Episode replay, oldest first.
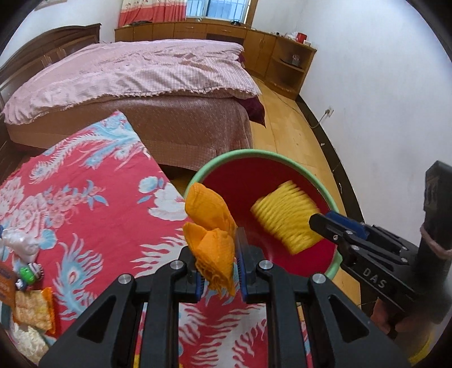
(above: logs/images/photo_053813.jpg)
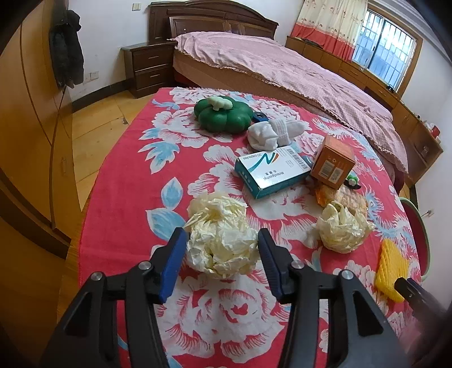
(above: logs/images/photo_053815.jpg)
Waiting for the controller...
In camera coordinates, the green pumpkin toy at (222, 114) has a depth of 9.2 in.
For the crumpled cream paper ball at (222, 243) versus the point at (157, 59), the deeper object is the point at (157, 59).
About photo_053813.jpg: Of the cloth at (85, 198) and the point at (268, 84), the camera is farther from the point at (268, 84).
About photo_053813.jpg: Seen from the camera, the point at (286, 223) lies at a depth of 7.5 in.
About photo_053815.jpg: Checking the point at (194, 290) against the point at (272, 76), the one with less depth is the point at (194, 290).
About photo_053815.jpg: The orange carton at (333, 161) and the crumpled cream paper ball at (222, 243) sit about 6.0 in from each other.
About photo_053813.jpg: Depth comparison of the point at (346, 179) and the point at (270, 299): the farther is the point at (346, 179).
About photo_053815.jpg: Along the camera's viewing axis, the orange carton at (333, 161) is 6.5 in out.
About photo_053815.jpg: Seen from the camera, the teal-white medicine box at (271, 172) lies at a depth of 7.4 in.
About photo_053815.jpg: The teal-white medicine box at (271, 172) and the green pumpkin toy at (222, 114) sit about 4.4 in from each other.
